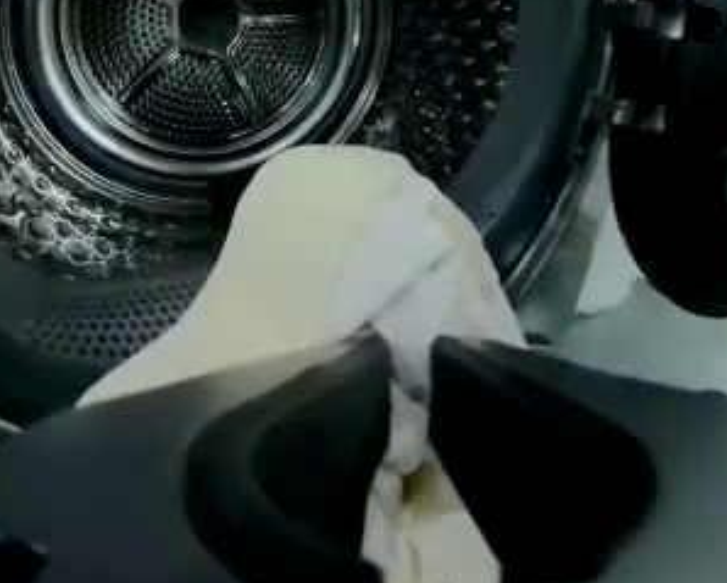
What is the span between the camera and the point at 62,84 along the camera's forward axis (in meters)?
0.375

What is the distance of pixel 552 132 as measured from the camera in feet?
0.719

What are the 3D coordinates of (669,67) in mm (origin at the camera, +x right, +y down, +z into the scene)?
(201, -130, 159)

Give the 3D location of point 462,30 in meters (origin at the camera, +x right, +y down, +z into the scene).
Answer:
(0.127, -0.331, 0.379)

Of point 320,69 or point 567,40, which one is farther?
point 320,69

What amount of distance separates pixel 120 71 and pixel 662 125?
2.116 ft

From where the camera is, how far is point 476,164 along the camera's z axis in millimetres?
279

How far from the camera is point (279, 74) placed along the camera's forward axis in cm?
51.6

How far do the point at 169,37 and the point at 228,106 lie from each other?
0.454ft

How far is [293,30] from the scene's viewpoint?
479 mm

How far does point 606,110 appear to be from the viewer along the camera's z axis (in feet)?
0.661

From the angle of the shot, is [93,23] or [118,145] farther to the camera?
[118,145]

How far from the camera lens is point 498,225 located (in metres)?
0.253

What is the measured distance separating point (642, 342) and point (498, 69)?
0.531 m

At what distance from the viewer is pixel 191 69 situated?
45.6cm

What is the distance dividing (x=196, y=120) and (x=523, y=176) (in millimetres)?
499

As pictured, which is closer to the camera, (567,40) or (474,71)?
(567,40)

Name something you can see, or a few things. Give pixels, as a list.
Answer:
- cloth [330, 245]
